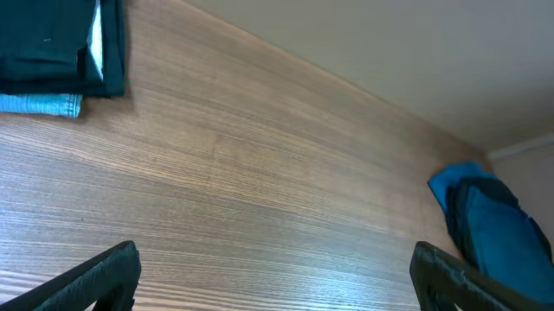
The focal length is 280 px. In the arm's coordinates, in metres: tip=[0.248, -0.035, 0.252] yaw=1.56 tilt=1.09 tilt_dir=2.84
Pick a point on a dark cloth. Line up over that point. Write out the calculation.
Dark cloth: pixel (47, 63)
Going straight down, the gripper lands at: (151, 303)
Error right in the picture ~ -0.158 m
Error up in the picture ~ 0.204 m
Picture right, in the arm's axes = (cos(yaw), sin(yaw)) = (cos(1.56), sin(1.56)) = (0.011, 1.000)
Picture up, in the arm's axes = (-sin(yaw), cos(yaw)) = (-1.000, 0.011)
Move = error right * picture right + error up * picture up = -0.158 * (0.011, 1.000) + 0.204 * (-1.000, 0.011) = (-0.206, -0.156) m
New position = tip + move = (0.248, -0.035) + (-0.206, -0.156) = (0.042, -0.191) m
Length of the move = sqrt((-0.206)**2 + (-0.156)**2) = 0.258 m
Lined up before the move (within 0.02 m)? 0.258 >= 0.02, so no
